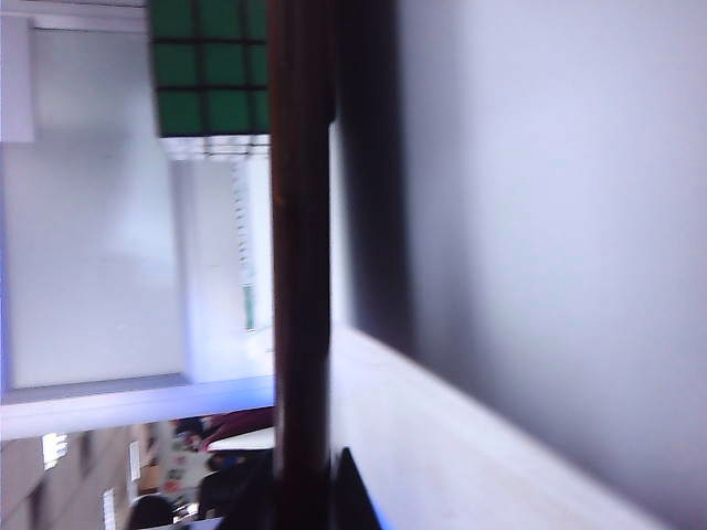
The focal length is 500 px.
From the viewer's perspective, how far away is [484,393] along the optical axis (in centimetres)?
20.1

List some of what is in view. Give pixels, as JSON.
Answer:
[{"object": "phone", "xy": [299, 243]}]

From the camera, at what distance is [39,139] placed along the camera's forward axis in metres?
0.731

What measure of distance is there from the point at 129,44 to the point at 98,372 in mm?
493

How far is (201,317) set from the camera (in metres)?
0.760

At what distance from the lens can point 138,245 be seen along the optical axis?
0.760m

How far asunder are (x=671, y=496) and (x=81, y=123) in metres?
0.836

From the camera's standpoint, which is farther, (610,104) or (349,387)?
(349,387)

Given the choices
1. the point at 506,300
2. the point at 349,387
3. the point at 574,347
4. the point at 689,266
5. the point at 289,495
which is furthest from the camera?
the point at 349,387

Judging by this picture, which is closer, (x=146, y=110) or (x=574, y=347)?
(x=574, y=347)

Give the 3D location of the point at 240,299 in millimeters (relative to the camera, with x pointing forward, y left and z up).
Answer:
(776, 185, -56)

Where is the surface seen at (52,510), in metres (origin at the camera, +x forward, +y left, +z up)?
(4.371, 2.679, -2.157)

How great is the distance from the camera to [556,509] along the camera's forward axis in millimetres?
162

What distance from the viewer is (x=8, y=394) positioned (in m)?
0.705

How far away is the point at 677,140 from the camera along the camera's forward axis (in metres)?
0.105

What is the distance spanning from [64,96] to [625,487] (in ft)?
2.776

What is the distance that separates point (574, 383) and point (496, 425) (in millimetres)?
56

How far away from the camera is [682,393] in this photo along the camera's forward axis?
4.37 inches
